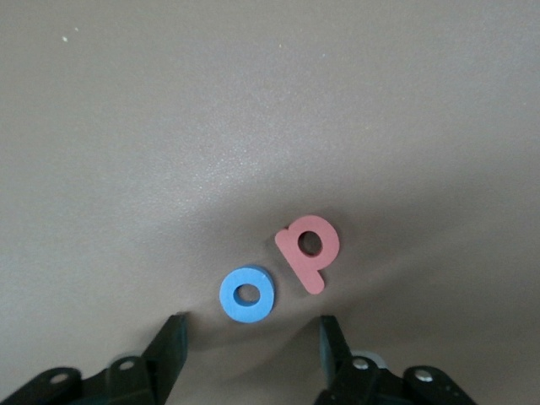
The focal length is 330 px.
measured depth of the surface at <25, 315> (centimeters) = 16
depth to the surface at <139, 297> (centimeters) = 16
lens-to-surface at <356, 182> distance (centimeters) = 15
